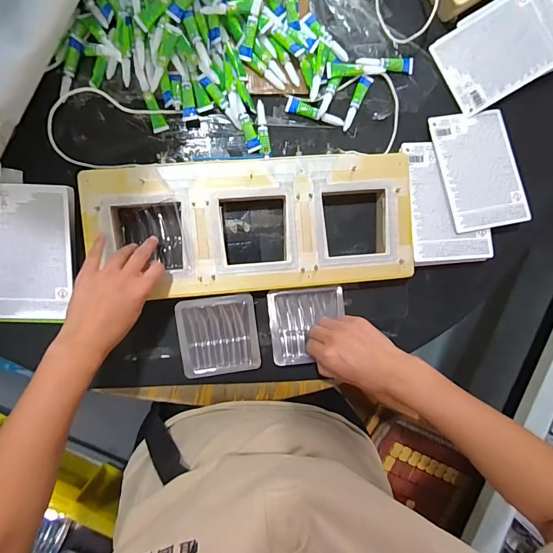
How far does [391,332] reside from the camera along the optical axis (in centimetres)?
55.4

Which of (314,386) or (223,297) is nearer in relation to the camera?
(223,297)

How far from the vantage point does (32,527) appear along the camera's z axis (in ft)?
1.124

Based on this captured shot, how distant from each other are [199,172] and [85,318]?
0.221 metres

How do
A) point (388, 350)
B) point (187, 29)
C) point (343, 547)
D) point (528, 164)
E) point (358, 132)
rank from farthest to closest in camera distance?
point (528, 164) → point (358, 132) → point (187, 29) → point (388, 350) → point (343, 547)

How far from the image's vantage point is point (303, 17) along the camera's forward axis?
0.508 m

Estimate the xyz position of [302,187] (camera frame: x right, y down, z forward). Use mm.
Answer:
(34, -117, 494)

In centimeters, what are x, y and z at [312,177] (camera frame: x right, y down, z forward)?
(4.8, -13.0, 49.5)

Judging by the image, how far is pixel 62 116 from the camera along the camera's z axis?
493 mm

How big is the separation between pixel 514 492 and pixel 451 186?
1.222 feet

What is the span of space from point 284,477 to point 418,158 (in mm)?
445

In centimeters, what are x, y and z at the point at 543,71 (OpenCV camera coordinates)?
(37.0, -28.5, 52.2)

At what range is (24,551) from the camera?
33.4cm

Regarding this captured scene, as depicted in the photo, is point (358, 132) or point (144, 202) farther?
point (358, 132)

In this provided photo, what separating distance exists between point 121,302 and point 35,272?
16.9 centimetres

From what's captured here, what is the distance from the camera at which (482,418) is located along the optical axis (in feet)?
1.281

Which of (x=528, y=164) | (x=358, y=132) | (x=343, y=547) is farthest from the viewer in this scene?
(x=528, y=164)

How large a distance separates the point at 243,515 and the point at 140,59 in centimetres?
52.0

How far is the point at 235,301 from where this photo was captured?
50.9 cm

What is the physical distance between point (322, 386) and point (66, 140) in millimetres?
494

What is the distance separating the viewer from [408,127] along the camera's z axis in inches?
21.18

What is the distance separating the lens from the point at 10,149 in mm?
470
